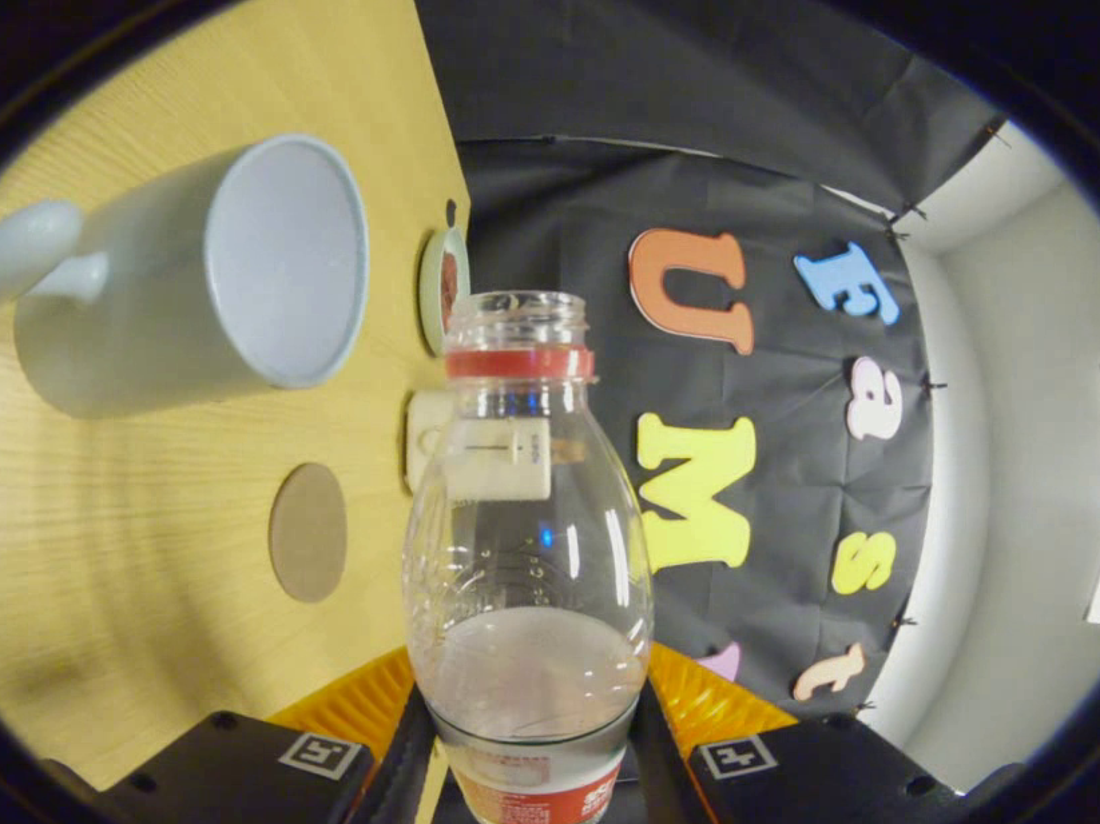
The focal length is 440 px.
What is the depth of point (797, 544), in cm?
89.6
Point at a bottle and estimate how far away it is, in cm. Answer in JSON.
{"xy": [529, 562], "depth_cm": 8.7}
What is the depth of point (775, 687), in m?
0.91
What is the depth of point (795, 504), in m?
0.89
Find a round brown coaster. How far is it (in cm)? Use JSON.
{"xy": [306, 532], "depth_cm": 28.0}
